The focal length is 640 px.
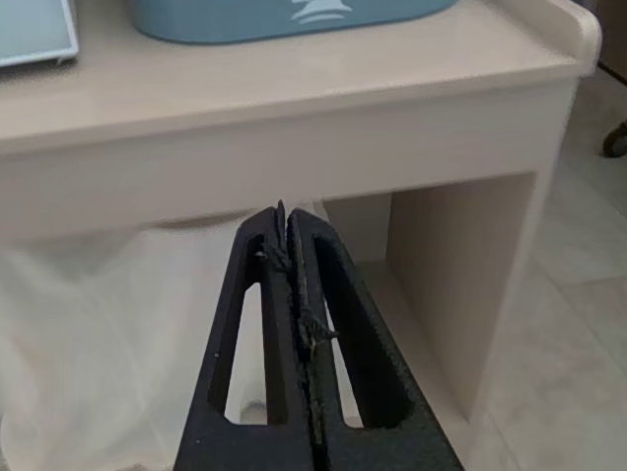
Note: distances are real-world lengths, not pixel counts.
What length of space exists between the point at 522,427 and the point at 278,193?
0.95 m

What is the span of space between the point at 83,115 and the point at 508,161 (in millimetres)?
367

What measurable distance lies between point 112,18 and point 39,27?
134 millimetres

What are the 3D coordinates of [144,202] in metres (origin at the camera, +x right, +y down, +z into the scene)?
(-0.143, -0.028, 0.527)

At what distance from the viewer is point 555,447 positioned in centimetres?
126.7

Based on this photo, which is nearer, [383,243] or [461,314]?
[461,314]

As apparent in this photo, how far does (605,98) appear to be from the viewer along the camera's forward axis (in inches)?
87.95

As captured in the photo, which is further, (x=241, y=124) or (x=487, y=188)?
(x=487, y=188)

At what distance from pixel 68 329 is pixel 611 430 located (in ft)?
3.56

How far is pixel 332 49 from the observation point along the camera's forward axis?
0.57m

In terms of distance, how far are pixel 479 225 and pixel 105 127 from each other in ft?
1.44

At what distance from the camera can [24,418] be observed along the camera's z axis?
2.405 ft

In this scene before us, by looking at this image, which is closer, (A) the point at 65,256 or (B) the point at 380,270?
(A) the point at 65,256

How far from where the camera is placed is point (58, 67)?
548 millimetres

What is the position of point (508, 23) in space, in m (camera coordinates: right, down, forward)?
(0.170, -0.188, 0.602)

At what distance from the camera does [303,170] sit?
545 mm

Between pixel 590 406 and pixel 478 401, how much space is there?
65.5cm

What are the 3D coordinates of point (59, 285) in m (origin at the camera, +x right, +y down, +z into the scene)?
(-0.280, 0.055, 0.674)

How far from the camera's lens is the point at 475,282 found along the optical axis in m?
0.77

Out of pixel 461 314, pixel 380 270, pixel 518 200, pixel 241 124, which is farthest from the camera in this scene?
pixel 380 270

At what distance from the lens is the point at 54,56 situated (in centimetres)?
52.9

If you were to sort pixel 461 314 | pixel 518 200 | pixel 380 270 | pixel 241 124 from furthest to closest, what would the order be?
pixel 380 270 > pixel 461 314 > pixel 518 200 > pixel 241 124

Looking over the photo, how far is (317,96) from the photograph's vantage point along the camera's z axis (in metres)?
0.50
